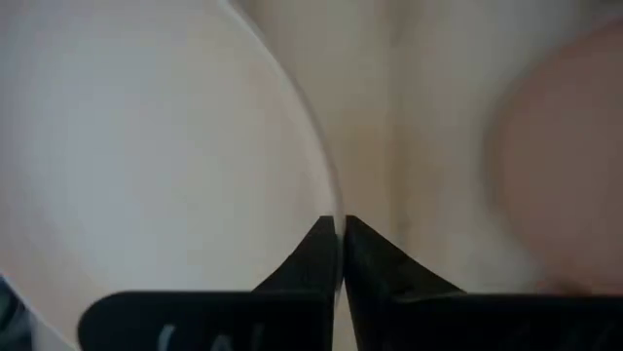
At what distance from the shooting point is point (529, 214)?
24.2 centimetres

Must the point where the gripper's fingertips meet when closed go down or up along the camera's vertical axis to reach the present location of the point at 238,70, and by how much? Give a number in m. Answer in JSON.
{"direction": "up", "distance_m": 0.063}

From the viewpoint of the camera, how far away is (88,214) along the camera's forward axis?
0.538ft

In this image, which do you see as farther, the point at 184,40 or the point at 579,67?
the point at 579,67

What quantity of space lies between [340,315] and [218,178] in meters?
0.211

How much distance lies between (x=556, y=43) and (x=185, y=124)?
0.256 metres

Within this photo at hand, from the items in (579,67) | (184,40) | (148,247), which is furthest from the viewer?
(579,67)

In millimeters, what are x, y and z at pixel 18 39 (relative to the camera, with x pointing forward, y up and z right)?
(144, 64, -136)

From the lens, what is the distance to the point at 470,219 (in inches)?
10.00

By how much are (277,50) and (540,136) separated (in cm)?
22.1

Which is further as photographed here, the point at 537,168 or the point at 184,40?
the point at 537,168

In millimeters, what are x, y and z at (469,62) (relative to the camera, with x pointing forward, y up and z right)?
(239, 89, 119)

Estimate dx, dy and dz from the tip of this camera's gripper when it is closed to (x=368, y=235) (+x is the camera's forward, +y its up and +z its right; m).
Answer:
(-0.021, 0.003, 0.005)

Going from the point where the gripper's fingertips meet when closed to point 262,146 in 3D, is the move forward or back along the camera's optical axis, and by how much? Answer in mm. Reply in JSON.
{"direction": "forward", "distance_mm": 22}

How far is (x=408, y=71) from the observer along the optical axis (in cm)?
25.1

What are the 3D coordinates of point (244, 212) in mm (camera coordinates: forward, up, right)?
(140, -15, -31)

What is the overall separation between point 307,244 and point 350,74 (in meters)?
0.211

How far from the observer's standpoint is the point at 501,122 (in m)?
0.239

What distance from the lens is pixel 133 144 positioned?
0.487ft

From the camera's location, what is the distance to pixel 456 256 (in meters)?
0.261

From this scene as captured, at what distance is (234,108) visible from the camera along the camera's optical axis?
0.131 m

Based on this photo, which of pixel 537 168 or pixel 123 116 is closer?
pixel 123 116

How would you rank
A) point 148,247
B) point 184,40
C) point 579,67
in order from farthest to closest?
point 579,67 → point 148,247 → point 184,40

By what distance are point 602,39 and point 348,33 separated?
17.7cm

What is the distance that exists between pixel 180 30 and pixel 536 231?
10.79 inches

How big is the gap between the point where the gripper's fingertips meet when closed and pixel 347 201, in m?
0.169

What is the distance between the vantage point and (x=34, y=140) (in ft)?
0.517
